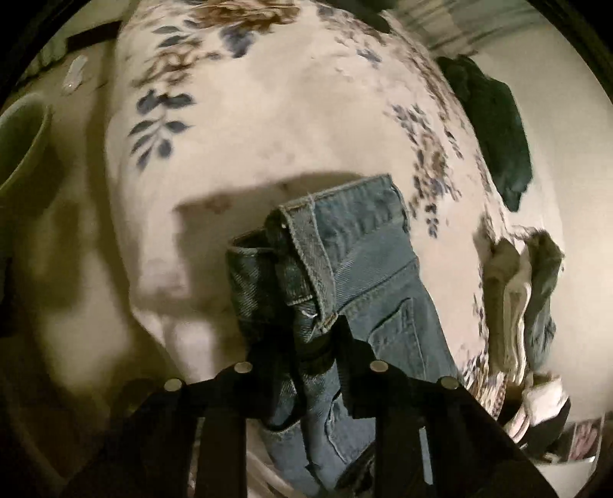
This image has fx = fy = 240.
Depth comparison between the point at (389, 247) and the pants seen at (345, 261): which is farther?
the point at (389, 247)
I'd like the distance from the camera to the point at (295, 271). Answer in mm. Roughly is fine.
roughly 86 mm
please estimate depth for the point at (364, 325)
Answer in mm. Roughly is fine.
roughly 121 mm
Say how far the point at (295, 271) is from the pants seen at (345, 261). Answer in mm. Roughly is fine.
roughly 36 mm
